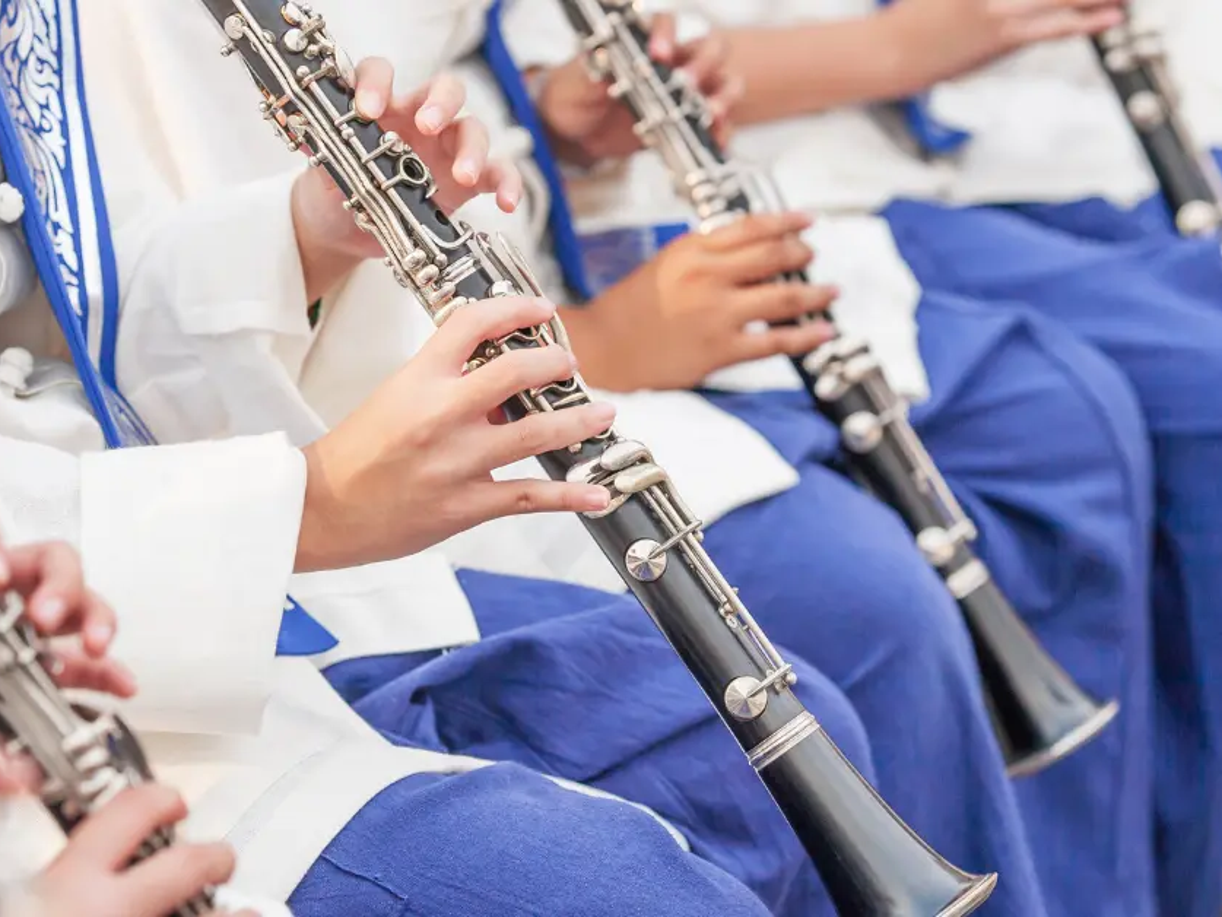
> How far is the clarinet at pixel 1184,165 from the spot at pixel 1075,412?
27cm.
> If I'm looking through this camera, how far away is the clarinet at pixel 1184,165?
163cm.
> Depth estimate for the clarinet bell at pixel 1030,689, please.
130cm.
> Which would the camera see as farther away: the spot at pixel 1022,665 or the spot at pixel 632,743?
The spot at pixel 1022,665.
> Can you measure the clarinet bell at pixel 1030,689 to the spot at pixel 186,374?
48cm.
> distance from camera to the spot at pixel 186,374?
121cm.
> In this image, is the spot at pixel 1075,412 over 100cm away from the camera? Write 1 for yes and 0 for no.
1
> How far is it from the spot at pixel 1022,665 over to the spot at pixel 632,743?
28cm.
